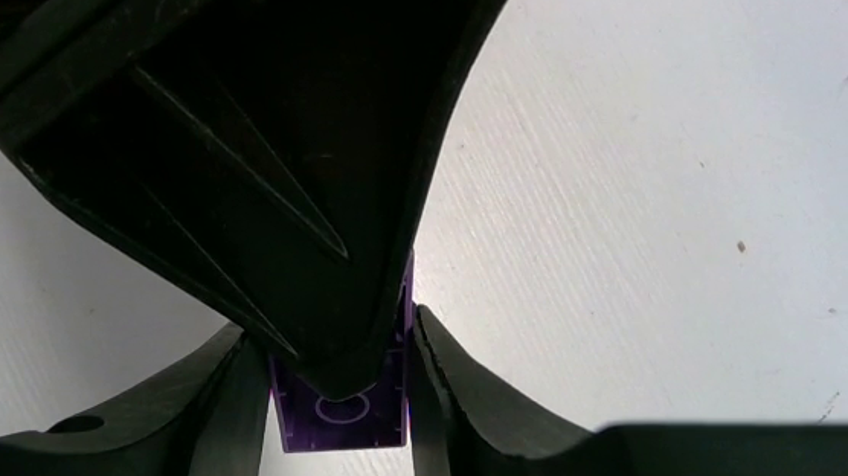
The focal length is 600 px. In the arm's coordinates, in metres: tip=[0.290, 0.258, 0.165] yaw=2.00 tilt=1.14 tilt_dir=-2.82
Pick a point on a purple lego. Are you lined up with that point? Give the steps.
Purple lego: pixel (371, 418)
Spot straight below the gripper: (341, 317)
Offset right in the image ~ 0.011 m
Offset up in the image ~ -0.025 m
Image right, in the arm's axes = (cos(yaw), sin(yaw)) = (cos(2.00), sin(2.00)) = (-0.416, 0.909)
Image up, in the arm's axes = (-sin(yaw), cos(yaw)) = (-0.909, -0.416)
Move = offset right * image right + offset up * image up = 0.011 * (-0.416, 0.909) + (-0.025) * (-0.909, -0.416) = (0.018, 0.020) m
New position = tip + move = (0.290, 0.258) + (0.018, 0.020) = (0.308, 0.278) m
Length of the move = sqrt(0.018**2 + 0.020**2) = 0.027 m
Lined up (within 0.02 m)? 0.027 >= 0.02, so no
